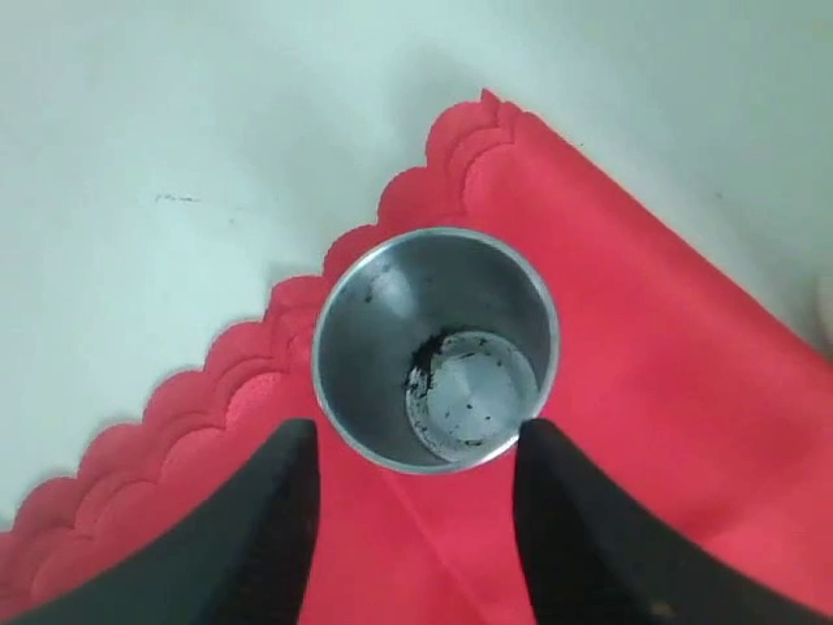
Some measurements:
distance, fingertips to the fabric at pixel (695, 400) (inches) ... 6.0
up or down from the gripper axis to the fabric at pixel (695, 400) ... down
